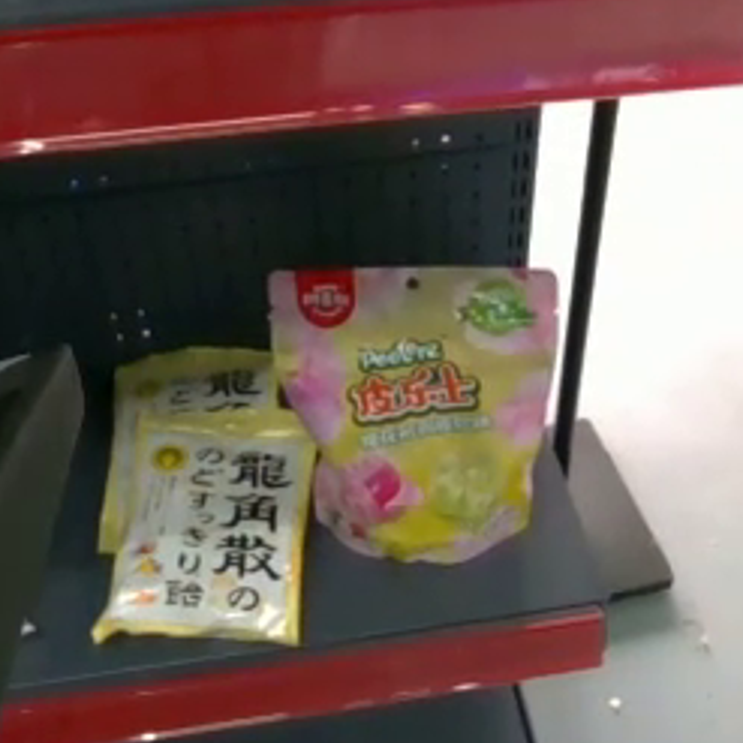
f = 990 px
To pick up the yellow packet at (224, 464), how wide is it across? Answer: I'd estimate 0.118 m.
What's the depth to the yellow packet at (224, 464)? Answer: Maybe 0.729 m.
